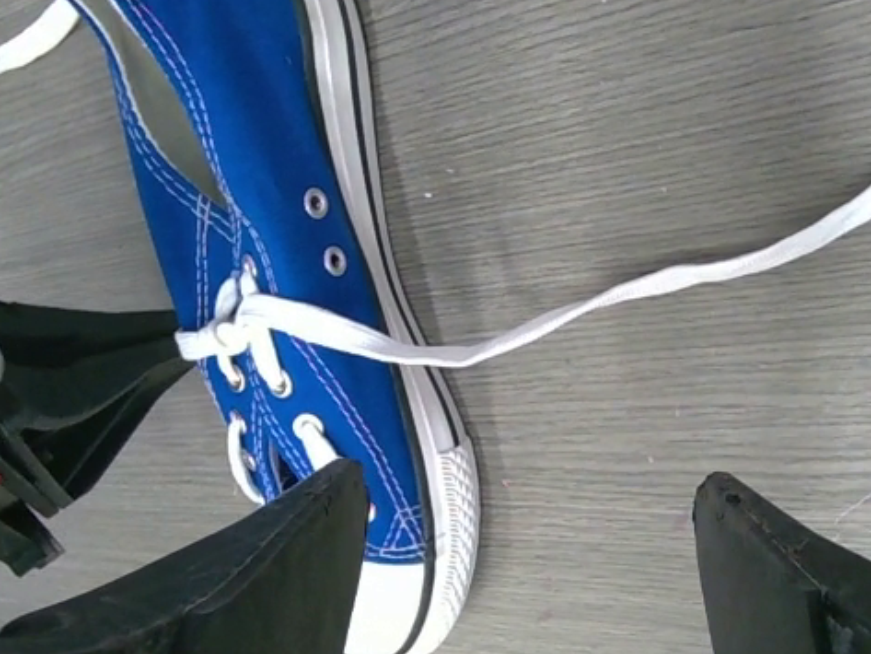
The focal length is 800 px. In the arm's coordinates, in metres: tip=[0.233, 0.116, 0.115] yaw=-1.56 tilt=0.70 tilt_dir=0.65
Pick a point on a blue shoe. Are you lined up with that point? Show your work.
Blue shoe: pixel (227, 26)
Spot straight below the gripper: (690, 340)
Error right in the image: about -0.112 m
Error up in the image: about 0.086 m
Image right, in the arm's axes = (cos(yaw), sin(yaw)) = (cos(-1.56), sin(-1.56)) = (0.011, -1.000)
Image up, in the arm's axes = (-sin(yaw), cos(yaw)) = (1.000, 0.011)
Move = error right * image right + error up * image up = -0.112 * (0.011, -1.000) + 0.086 * (1.000, 0.011) = (0.085, 0.113) m
Target = tip + move = (0.233, 0.116) + (0.085, 0.113) = (0.318, 0.229) m
Distance to move = sqrt(0.085^2 + 0.113^2) = 0.141 m
Lined up (within 0.02 m)? 0.141 >= 0.02, so no
